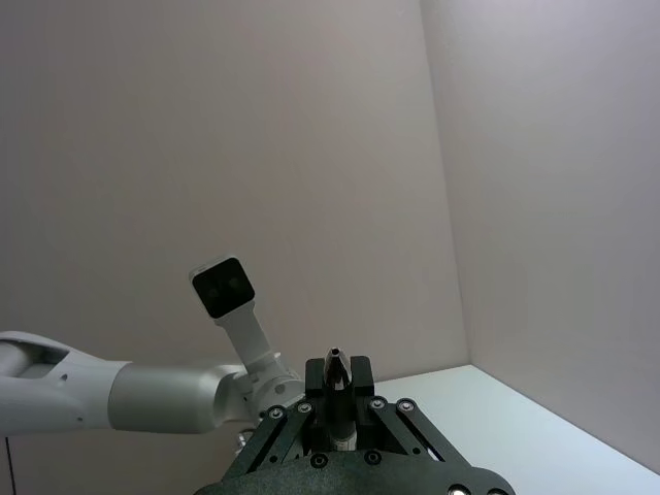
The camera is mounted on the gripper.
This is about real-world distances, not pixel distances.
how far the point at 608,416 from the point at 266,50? 0.90 m
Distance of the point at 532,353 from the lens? 0.73 m
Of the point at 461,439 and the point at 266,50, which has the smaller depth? the point at 461,439
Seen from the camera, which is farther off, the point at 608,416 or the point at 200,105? the point at 200,105
